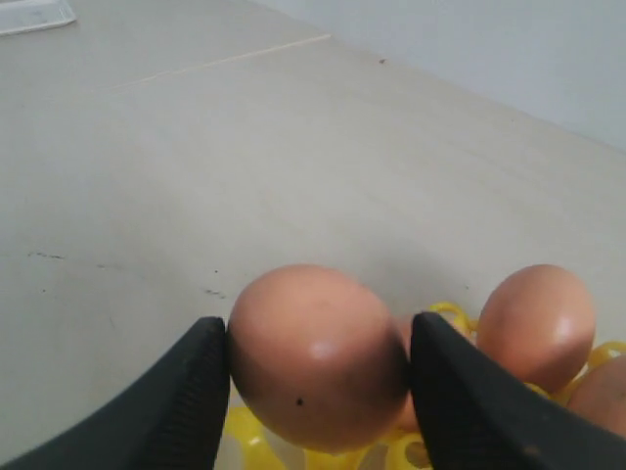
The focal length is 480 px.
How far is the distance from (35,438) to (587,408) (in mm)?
229

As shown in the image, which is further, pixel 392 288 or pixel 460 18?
pixel 460 18

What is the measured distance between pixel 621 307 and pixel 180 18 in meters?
0.71

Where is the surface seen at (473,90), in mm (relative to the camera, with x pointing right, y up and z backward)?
(168, 129, -501)

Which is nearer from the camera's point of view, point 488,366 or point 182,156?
point 488,366

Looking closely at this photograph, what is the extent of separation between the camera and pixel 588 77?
402 millimetres

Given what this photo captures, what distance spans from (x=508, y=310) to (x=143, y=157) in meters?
0.33

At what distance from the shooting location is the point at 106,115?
48.8cm

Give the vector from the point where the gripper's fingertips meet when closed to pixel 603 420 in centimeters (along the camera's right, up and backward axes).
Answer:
(9.5, -3.3, -3.9)

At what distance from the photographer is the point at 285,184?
0.38 meters

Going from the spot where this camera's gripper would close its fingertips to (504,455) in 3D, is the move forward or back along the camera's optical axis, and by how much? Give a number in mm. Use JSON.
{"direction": "back", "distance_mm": 54}

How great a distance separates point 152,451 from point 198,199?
307mm

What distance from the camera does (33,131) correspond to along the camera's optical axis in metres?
0.46

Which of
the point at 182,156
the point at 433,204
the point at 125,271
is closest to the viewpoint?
the point at 125,271

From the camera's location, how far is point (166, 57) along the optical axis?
616 mm

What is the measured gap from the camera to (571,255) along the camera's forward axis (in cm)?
30.8

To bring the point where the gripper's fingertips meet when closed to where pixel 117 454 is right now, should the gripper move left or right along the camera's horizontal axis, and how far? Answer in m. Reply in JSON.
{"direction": "left", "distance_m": 0.027}

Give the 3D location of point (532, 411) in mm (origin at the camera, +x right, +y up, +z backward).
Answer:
(34, -30, -74)

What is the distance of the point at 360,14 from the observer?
0.59m

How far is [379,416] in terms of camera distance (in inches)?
4.16

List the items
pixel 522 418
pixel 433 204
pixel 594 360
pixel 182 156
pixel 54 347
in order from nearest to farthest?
pixel 522 418 → pixel 594 360 → pixel 54 347 → pixel 433 204 → pixel 182 156

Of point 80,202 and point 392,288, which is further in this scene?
point 80,202

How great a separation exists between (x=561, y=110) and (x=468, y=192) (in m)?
0.15

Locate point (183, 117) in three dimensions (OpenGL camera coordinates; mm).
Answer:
(-127, 98, -480)

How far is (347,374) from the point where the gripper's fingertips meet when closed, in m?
0.02

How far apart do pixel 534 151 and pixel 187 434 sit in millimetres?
396

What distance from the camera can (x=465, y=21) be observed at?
1.566 feet
